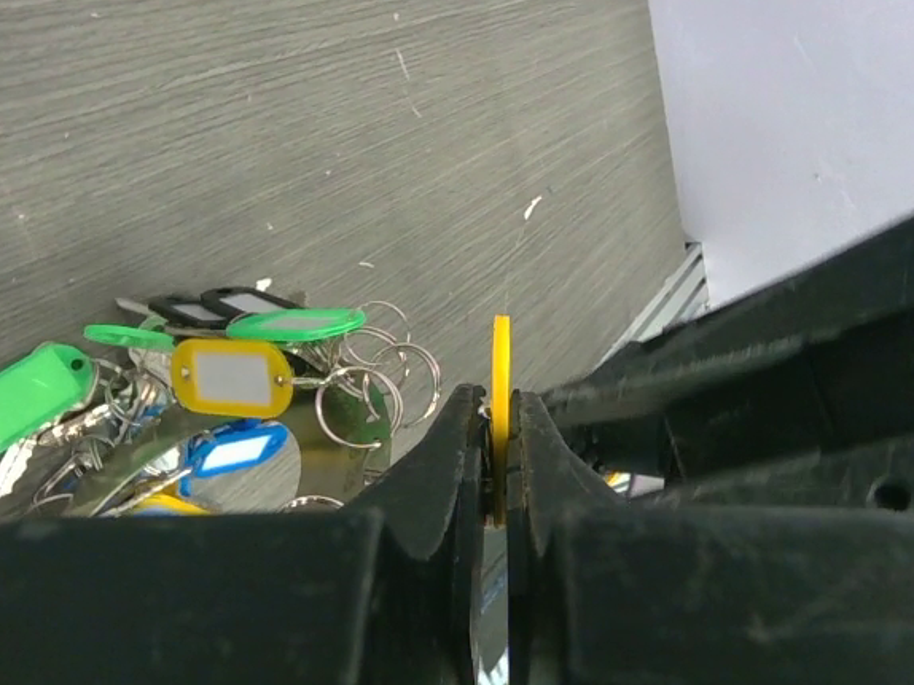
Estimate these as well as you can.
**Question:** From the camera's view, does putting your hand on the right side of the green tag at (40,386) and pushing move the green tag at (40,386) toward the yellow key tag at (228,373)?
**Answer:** no

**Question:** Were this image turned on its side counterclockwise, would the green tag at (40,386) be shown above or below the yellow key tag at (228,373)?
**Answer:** below

